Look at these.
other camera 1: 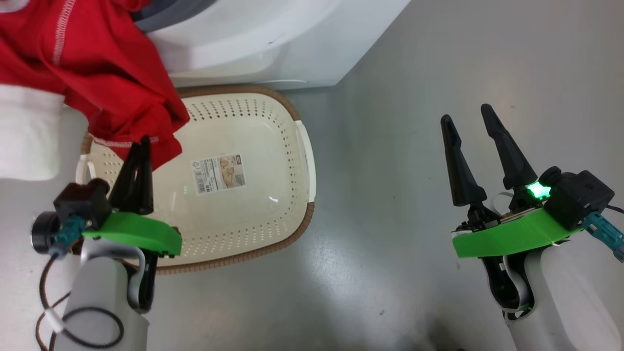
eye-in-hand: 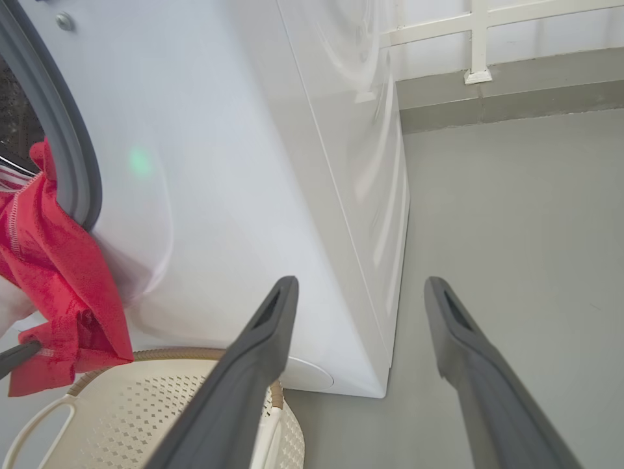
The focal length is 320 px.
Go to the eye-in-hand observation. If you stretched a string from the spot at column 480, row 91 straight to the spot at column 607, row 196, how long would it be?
around 476 mm

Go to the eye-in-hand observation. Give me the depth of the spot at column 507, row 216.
around 601 mm

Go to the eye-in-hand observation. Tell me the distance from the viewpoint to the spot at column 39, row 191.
around 299 mm

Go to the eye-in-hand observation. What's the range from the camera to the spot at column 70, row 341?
around 290 mm

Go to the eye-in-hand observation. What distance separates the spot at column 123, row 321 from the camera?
around 326 mm

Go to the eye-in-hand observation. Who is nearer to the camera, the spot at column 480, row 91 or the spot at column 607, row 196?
the spot at column 607, row 196

